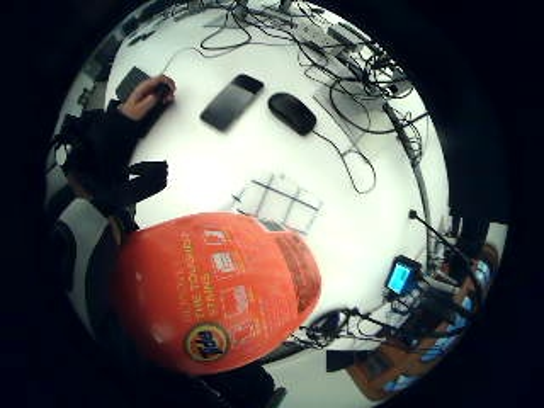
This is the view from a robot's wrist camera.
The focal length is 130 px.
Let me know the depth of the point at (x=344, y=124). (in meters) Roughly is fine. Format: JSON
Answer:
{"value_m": 0.25}
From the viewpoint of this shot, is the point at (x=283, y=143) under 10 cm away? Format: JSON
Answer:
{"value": false}
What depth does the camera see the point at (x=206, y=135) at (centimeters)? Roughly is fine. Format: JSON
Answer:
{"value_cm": 22}
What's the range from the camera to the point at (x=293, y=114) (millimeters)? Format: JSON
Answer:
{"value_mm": 230}
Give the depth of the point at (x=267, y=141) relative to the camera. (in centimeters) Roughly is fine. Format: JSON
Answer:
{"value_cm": 24}
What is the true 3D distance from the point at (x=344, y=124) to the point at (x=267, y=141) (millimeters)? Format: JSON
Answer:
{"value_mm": 187}
